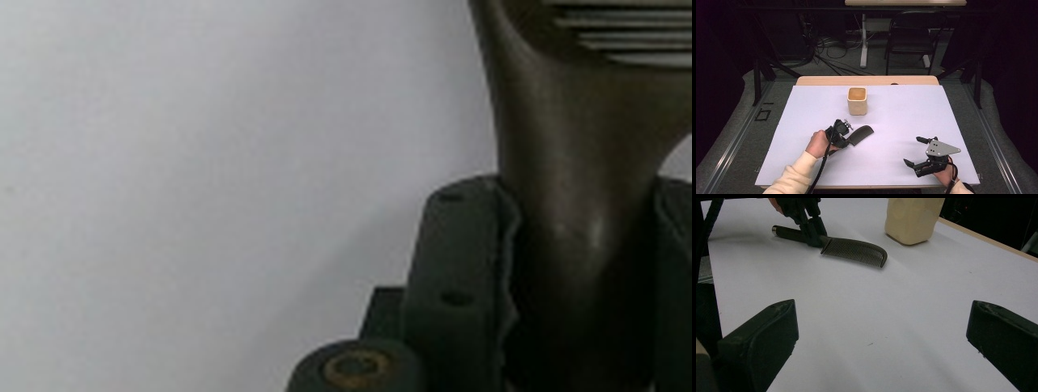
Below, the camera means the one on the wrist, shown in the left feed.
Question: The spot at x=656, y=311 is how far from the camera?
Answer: Approx. 0.084 m.

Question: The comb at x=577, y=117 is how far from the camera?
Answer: Approx. 0.086 m.

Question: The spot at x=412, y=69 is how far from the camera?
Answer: Approx. 0.112 m.

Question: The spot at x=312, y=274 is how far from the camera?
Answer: Approx. 0.115 m.

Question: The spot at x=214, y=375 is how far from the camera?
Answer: Approx. 0.118 m.

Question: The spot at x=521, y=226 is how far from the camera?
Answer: Approx. 0.088 m.

